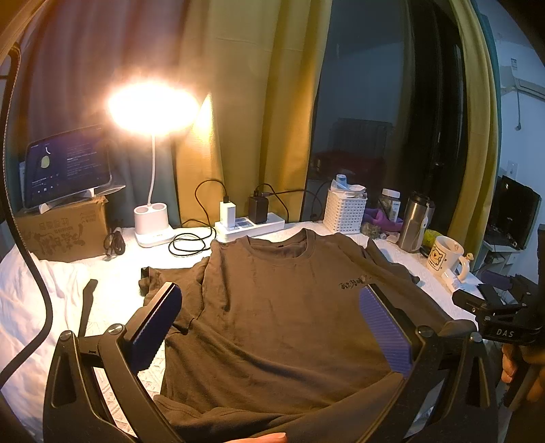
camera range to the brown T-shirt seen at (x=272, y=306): 32.6 centimeters.
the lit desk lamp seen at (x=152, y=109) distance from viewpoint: 32.8 centimeters.
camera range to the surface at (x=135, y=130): 36.9 centimeters.
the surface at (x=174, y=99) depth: 34.3 centimeters.
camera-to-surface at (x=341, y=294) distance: 36.2 centimeters.
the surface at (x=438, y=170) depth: 81.7 centimeters.
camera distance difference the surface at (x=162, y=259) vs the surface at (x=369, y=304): 31.2 centimeters.
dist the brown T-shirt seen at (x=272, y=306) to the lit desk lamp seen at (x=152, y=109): 44.5 centimeters.
